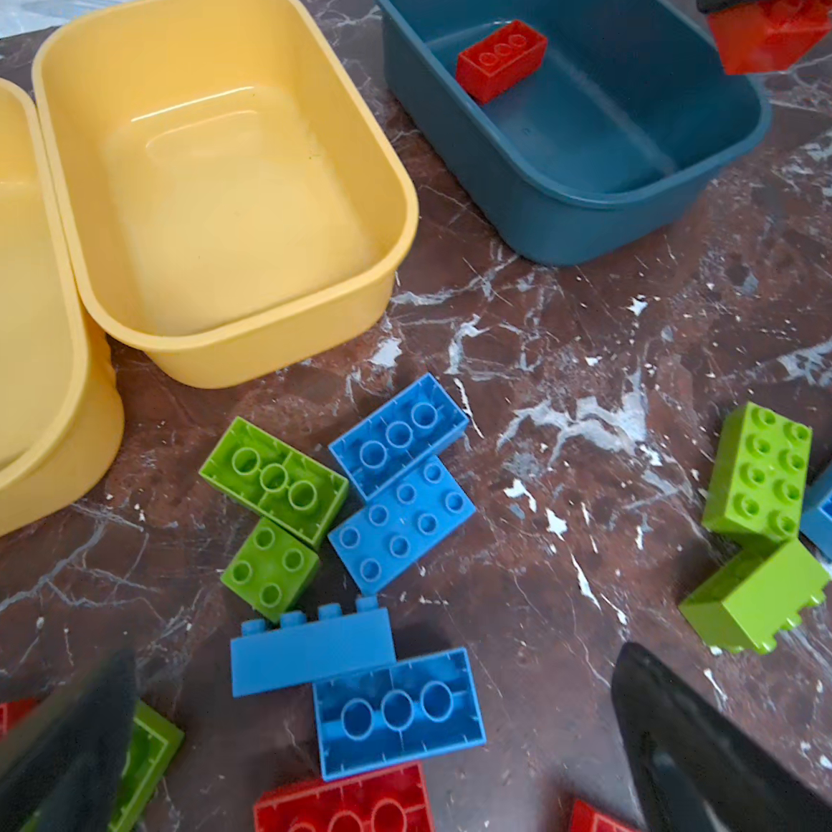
If this image were a map with north pointing down, which of the blue brick at <396, 714> or the red lego at <506, 56> would lie further north?
The blue brick

If a person has spotted the green brick at <257, 469>, is looking rightward in the picture the right advice for finding the red lego at <506, 56>?
Yes

Which edge of the red lego at <506, 56>, left or right as the camera sees it, should a person grab to hold it at the end farthest from the gripper?
Right

Pushing the green brick at <257, 469> rightward: does that bring it nearer the image centre?
Yes

Measuring in pixels up from the bottom edge of the photo, is the red lego at <506, 56> at a greater height than the blue brick at <396, 714>?
Yes

If the red lego at <506, 56> gets picked up only if it is not farther from the camera than the blue brick at <396, 714>, does the red lego at <506, 56> get picked up?
No

